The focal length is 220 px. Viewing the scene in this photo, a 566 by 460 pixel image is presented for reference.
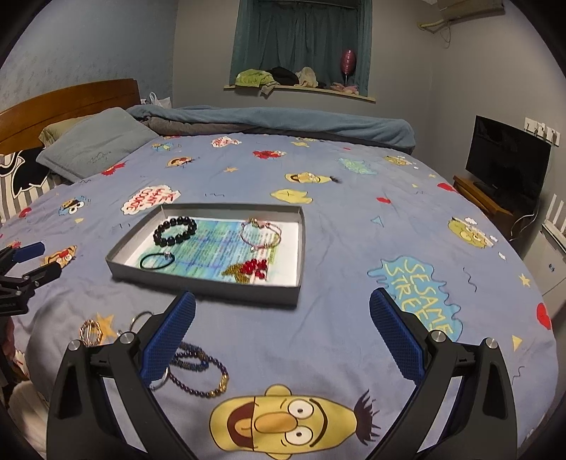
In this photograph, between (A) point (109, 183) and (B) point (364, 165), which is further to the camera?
(B) point (364, 165)

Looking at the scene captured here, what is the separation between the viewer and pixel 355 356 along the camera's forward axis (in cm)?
19.1

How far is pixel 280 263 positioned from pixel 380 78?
7.953ft

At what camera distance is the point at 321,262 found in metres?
0.32

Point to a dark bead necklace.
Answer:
(197, 368)

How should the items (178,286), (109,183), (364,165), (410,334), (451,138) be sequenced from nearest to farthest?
1. (410,334)
2. (178,286)
3. (109,183)
4. (364,165)
5. (451,138)

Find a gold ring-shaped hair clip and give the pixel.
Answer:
[90,332]

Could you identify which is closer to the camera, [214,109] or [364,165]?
[364,165]

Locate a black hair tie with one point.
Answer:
(156, 260)

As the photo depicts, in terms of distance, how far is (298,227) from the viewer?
15.22 inches

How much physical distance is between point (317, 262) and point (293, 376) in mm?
173

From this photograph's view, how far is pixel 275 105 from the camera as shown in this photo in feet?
6.73

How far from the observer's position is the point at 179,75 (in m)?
1.82

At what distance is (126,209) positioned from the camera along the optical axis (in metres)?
0.44

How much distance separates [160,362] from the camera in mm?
64

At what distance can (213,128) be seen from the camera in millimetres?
1112

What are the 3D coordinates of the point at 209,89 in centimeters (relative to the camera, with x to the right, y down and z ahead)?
(-78.4, -157.5, 195.1)

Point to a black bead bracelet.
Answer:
[175, 231]

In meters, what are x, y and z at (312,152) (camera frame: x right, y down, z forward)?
(0.134, -0.325, 0.849)

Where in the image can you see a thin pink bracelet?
[261, 233]

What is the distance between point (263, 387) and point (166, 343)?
14.2 cm

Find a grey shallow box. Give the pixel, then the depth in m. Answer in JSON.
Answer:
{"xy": [212, 288], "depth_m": 0.242}

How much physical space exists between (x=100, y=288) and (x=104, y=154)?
0.82 m
